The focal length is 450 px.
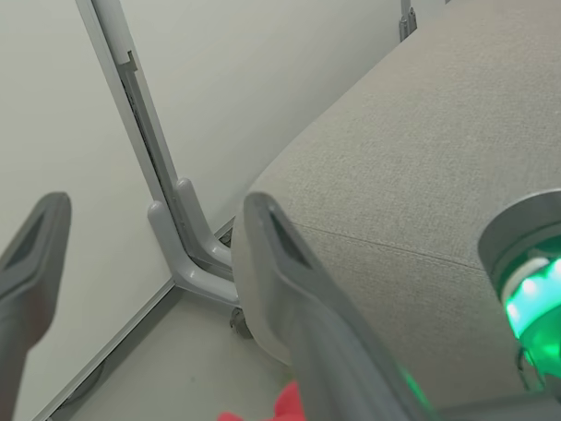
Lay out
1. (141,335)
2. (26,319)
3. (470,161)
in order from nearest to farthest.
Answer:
(26,319) < (470,161) < (141,335)

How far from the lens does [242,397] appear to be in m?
0.725

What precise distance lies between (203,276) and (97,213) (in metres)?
0.252

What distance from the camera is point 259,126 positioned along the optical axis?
100.4 cm

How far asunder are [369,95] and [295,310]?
2.134 ft

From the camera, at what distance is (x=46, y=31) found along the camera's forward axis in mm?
552

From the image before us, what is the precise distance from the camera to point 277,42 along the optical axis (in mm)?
998

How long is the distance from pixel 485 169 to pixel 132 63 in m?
0.514

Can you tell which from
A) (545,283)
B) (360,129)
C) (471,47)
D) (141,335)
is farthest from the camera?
(141,335)

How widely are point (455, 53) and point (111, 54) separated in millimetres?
512

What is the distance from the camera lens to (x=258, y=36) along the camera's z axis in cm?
94.0

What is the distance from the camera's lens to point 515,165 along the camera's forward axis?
0.466 meters

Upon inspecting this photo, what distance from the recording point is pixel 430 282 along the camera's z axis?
1.408 feet

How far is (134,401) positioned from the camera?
2.424 feet

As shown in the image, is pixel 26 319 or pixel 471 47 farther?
pixel 471 47

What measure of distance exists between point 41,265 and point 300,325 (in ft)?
0.154

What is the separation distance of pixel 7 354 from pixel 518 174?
0.468m

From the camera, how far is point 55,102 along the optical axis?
1.917 feet

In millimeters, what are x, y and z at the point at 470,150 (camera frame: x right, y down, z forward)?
(186, -62, 499)

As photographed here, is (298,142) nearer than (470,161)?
No

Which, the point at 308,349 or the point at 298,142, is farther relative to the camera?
the point at 298,142

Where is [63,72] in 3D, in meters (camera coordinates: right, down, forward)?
(-0.306, -0.199, 0.585)

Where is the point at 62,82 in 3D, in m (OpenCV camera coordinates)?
(-0.309, -0.185, 0.588)
